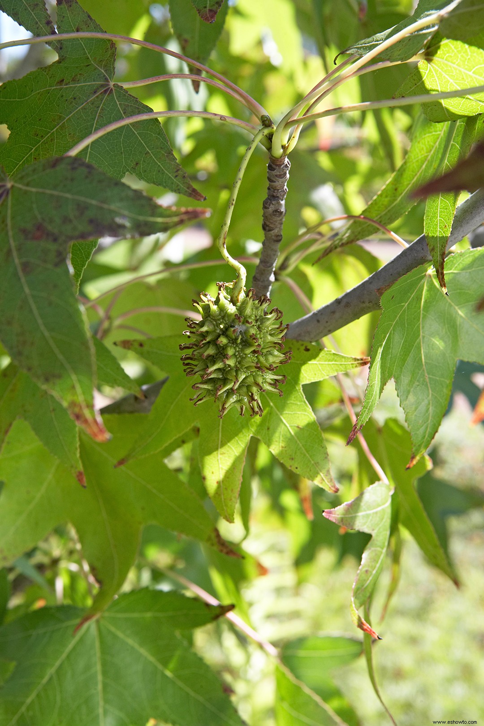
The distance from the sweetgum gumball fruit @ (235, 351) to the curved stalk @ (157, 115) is 6.7 cm.
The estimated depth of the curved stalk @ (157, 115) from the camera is 20.8 cm.
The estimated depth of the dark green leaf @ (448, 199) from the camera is 20.3 cm.
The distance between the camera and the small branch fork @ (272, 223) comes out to 21.7 cm.
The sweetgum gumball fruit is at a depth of 21.0 cm.
